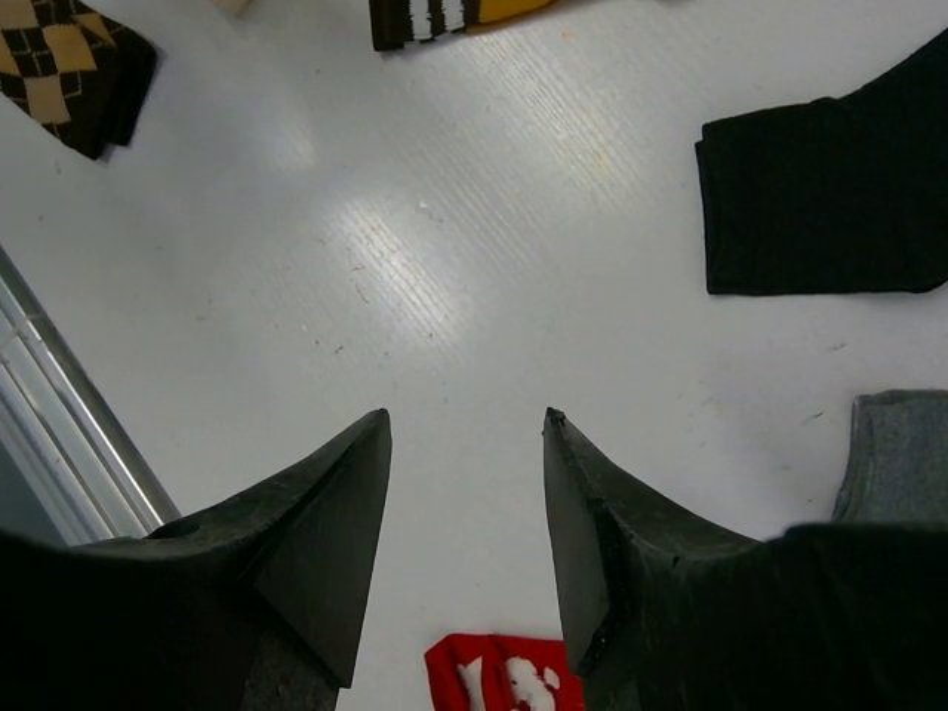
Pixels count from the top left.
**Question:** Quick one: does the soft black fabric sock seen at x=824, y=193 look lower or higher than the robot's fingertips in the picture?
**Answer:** higher

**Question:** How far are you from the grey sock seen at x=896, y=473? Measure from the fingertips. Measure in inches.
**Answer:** approx. 9.4 in

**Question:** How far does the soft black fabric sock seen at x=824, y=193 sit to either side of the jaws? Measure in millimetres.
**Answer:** right 164 mm

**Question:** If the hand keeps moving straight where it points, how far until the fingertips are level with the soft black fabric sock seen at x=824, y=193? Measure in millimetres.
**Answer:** approx. 153 mm

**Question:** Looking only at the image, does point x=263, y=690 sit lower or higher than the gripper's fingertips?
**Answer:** lower

